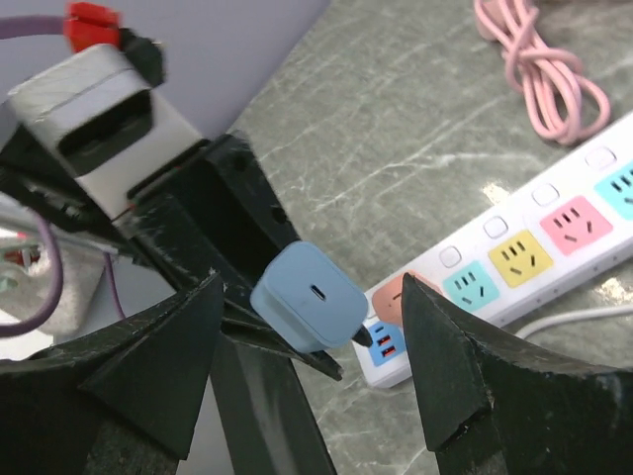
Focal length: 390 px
After spinning the image half a turn, is the white power strip on the left-hand side?
(A) yes (B) no
A

Assuming identical actual sizes, which would cover more pixels: the white power strip or the blue plug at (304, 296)?
(A) the white power strip (B) the blue plug
B

Measured horizontally, which is nearer the right border of the photo: the blue plug or the white power strip?
(A) the blue plug (B) the white power strip
B

With fake shallow focus locked on the nearest part of the scene, which of the white power strip or the blue plug would look softer?
(A) the white power strip (B) the blue plug
A

